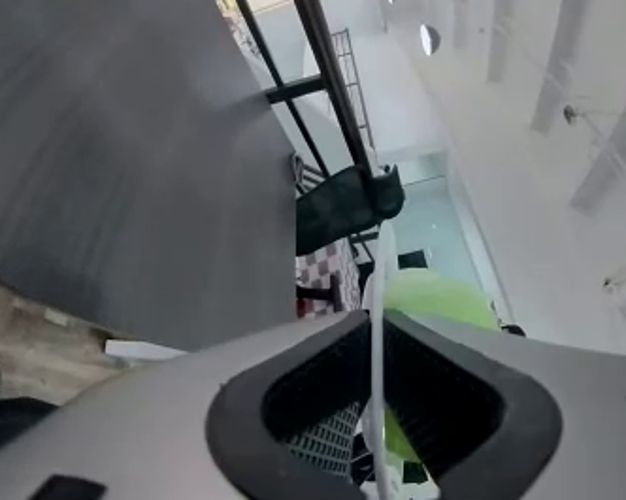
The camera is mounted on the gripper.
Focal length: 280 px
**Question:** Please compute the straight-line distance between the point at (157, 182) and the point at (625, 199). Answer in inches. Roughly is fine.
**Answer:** They're about 126 in apart.

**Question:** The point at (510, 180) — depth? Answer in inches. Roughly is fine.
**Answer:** 123 in.

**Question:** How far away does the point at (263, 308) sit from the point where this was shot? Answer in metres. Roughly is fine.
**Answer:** That's 0.60 m.

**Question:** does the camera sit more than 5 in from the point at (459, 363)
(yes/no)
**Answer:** no

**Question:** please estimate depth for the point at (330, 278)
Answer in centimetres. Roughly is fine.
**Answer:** The depth is 128 cm.

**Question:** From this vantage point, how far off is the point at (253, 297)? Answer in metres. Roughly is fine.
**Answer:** It's roughly 0.58 m from the lens.

